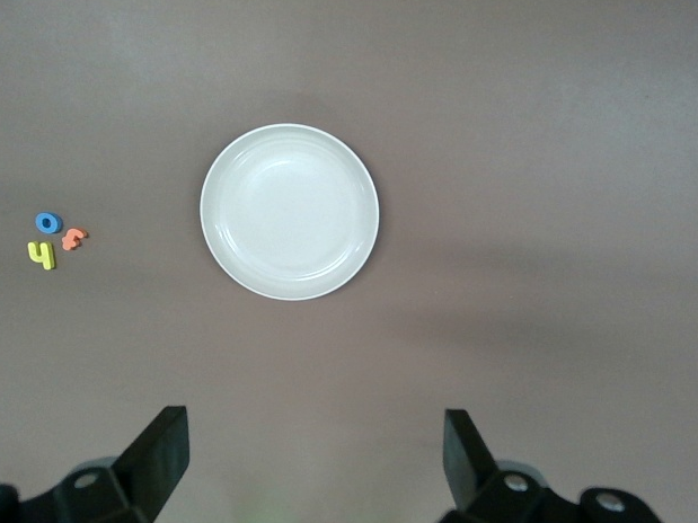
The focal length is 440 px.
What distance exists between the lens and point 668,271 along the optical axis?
0.528m

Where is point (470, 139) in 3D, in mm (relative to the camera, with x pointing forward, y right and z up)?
(488, 137, 138)

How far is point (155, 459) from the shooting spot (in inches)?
4.87

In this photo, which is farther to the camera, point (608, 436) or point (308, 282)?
point (608, 436)

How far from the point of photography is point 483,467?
4.49 inches

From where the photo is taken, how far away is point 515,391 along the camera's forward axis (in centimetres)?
57.1

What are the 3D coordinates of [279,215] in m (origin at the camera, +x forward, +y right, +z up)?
(0.508, -0.081, 0.053)

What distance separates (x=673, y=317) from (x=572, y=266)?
0.499 ft

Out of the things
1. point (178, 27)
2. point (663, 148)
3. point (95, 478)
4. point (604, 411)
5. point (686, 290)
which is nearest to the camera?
point (95, 478)

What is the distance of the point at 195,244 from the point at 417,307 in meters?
0.280

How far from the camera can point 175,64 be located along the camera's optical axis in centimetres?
46.9

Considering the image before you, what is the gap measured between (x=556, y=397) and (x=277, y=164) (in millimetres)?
464

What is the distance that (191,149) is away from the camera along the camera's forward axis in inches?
19.40

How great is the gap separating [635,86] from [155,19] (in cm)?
52.4

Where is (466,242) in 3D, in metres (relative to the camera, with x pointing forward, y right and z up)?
(0.520, 0.140, 0.022)

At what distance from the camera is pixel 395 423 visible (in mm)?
584

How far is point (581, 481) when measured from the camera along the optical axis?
60.5 centimetres

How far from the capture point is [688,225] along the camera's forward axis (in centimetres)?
51.3

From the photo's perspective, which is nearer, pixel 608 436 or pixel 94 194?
pixel 94 194

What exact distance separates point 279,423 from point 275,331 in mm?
134

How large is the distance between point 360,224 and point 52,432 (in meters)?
0.511

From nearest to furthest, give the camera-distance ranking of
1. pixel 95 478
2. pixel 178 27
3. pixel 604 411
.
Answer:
pixel 95 478, pixel 178 27, pixel 604 411

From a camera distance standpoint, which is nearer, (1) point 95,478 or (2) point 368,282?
(1) point 95,478
